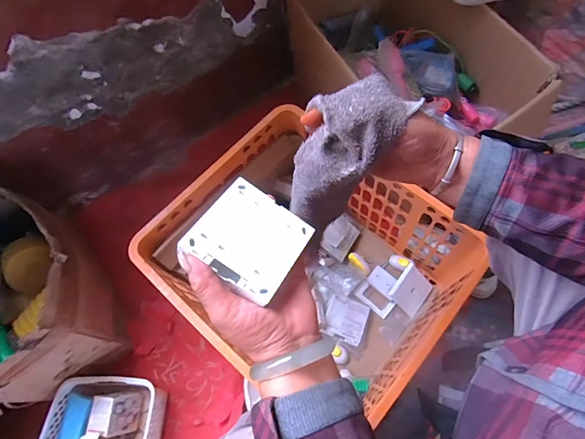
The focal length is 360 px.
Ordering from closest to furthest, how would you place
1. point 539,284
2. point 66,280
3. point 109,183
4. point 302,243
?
point 302,243
point 539,284
point 66,280
point 109,183

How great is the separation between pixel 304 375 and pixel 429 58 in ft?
2.555

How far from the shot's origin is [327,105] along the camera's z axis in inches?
11.99

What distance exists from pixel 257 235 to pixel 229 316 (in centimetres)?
7.3

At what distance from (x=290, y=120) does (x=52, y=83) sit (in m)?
0.455

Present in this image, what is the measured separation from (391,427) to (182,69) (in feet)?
3.006

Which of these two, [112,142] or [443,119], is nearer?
[443,119]

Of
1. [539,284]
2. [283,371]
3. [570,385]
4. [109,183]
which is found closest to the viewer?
[570,385]

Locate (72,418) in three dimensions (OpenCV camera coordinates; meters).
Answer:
(-0.413, 0.379, 0.736)

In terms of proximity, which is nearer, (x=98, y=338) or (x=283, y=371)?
(x=283, y=371)

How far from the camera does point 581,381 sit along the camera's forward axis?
0.687ft

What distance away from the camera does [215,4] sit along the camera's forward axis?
817 mm

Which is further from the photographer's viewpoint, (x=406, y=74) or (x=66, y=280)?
(x=406, y=74)

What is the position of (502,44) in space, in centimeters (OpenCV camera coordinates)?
(43.6, -36.4, 70.8)

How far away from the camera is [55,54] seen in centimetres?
70.2

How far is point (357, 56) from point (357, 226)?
400 mm

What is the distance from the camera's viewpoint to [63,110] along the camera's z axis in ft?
2.581

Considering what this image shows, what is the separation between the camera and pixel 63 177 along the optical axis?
0.909 meters

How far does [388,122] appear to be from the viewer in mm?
307

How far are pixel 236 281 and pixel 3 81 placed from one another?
66.6cm

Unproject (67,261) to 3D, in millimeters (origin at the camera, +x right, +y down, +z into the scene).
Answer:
(-382, 72, 667)

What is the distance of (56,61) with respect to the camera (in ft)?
2.334

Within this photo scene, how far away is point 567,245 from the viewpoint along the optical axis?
311mm
